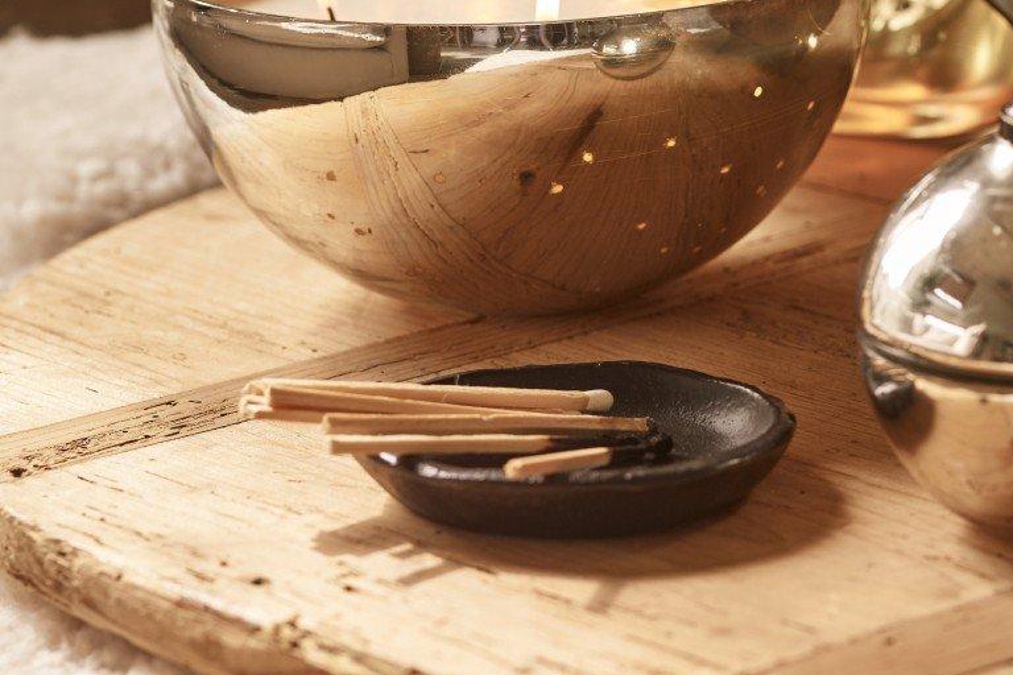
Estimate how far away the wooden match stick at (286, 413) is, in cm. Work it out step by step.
Endpoints: (238, 410), (324, 417)
Real size ≈ 2.1 cm
Size in pixels = √((324 - 238)² + (417 - 410)²) = 86 px
Focal length ≈ 4990 px
Distance = focal length × real size / size in pixels = 4990 × 2.1 / 86 = 121.8 cm
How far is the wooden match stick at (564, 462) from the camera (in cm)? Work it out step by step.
Endpoints: (502, 473), (613, 455)
Real size ≈ 2.7 cm
Size in pixels = √((613 - 502)² + (473 - 455)²) = 112 px
Distance = focal length × real size / size in pixels = 4990 × 2.7 / 112 = 120.3 cm
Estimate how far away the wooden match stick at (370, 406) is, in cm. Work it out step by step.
Endpoints: (241, 413), (497, 410)
Real size ≈ 6.2 cm
Size in pixels = √((497 - 241)² + (413 - 410)²) = 256 px
Distance = focal length × real size / size in pixels = 4990 × 6.2 / 256 = 120.9 cm
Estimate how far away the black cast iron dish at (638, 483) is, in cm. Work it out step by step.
Endpoints: (363, 462), (789, 443)
Real size ≈ 10.2 cm
Size in pixels = √((789 - 363)² + (462 - 443)²) = 426 px
Distance = focal length × real size / size in pixels = 4990 × 10.2 / 426 = 119.5 cm
